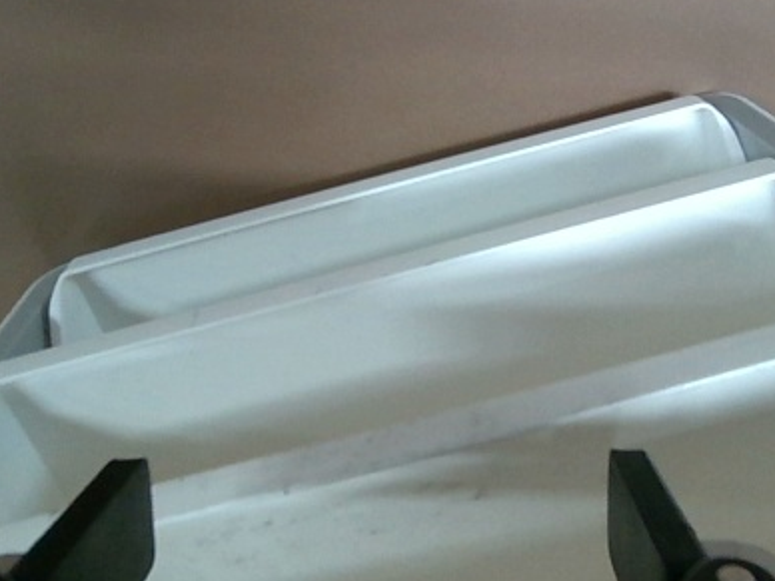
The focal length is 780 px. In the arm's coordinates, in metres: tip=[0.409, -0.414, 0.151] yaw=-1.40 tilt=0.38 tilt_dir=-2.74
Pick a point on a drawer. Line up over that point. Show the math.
Drawer: at (448, 472)
Going straight down, the gripper lands at: (384, 458)
Offset right in the image ≈ 0.013 m
Offset up in the image ≈ -0.002 m
Image right, in the arm's axes = (cos(yaw), sin(yaw)) = (cos(-1.40), sin(-1.40)) = (0.170, -0.985)
Image up, in the arm's axes = (-sin(yaw), cos(yaw)) = (0.985, 0.170)
Move = offset right * image right + offset up * image up = 0.013 * (0.170, -0.985) + (-0.002) * (0.985, 0.170) = (0.000, -0.013) m
New position = tip + move = (0.409, -0.414) + (0.000, -0.013) = (0.409, -0.427) m
Distance to move = sqrt(0.000^2 + (-0.013)^2) = 0.013 m
Lined up to begin with (within 0.02 m)? 0.013 < 0.02, so yes
